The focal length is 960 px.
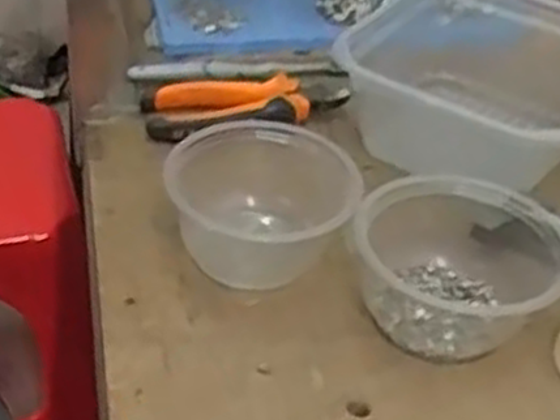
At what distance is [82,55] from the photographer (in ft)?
2.535

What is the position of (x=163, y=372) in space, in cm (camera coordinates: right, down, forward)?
(-6.6, 9.4, 55.2)

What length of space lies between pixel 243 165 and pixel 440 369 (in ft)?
0.563

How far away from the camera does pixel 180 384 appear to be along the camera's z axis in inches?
21.53

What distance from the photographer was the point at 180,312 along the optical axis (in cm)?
58.4

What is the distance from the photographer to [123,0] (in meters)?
0.856

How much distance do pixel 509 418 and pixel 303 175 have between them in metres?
0.186

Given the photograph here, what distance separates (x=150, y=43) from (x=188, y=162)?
0.222 m

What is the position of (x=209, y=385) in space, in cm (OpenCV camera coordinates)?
(-3.9, 9.9, 54.6)

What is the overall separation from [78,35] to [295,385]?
0.387m

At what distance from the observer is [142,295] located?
1.935 ft

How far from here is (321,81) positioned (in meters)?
0.780

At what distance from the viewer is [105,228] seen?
0.635 meters

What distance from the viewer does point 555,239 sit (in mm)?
589

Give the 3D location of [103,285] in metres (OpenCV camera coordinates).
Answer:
(-0.109, 0.046, 0.595)

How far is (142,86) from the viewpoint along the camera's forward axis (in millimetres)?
756

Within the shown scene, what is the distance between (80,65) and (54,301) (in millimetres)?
367
